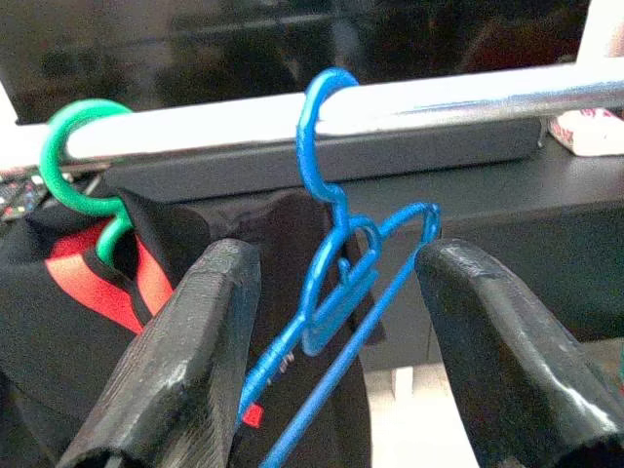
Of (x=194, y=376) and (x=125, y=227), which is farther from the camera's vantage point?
(x=125, y=227)

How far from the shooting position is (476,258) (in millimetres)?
82

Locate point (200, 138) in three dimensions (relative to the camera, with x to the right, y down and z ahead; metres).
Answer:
(-0.051, -0.041, 0.172)

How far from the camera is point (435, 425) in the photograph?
0.873m

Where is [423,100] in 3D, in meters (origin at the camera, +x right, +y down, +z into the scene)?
(0.045, -0.057, 0.170)

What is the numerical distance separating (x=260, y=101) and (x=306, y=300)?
87 mm

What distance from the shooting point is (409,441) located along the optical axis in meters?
0.855

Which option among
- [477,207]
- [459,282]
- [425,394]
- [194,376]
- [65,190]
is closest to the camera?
[194,376]

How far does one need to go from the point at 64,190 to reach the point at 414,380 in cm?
92.4

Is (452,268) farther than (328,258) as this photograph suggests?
No

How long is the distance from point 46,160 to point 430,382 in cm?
94.4

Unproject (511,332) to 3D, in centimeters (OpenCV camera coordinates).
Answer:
(3.0, 1.6, 6.2)

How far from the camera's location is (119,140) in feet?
0.556

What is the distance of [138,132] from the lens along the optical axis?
16.9 centimetres

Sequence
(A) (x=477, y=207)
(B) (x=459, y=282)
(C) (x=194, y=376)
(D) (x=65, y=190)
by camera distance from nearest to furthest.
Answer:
(C) (x=194, y=376) < (B) (x=459, y=282) < (D) (x=65, y=190) < (A) (x=477, y=207)

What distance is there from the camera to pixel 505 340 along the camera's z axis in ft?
0.205

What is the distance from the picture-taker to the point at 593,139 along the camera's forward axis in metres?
0.745

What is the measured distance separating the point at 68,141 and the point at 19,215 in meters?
0.652

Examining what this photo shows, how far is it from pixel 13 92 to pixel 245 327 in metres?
0.834

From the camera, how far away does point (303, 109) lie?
0.154 metres

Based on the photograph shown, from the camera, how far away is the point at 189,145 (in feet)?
0.568

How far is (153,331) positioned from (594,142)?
89.6cm
